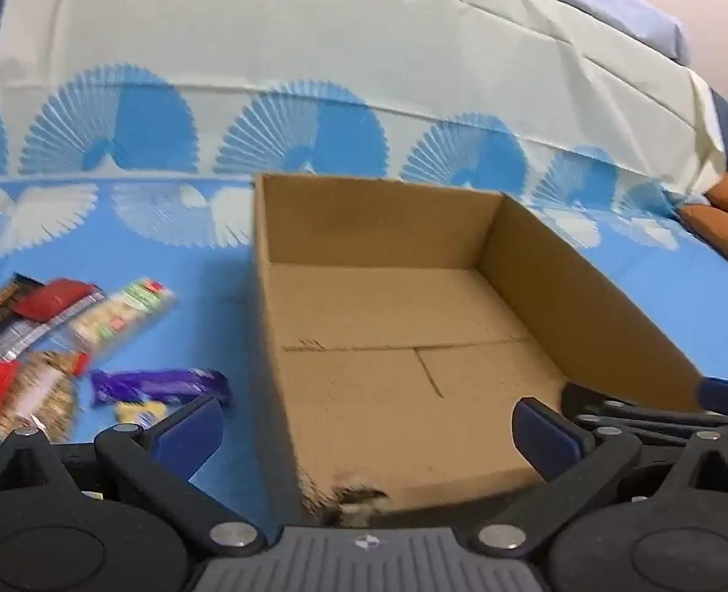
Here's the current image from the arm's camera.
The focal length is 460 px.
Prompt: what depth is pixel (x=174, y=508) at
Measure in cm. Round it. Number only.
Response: 7

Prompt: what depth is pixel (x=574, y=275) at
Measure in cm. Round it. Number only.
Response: 39

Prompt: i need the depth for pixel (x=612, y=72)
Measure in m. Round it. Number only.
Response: 0.80

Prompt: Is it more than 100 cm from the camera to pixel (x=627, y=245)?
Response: no

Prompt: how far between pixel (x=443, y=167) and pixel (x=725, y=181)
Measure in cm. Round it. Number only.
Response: 94

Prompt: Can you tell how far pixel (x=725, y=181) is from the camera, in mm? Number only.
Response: 977

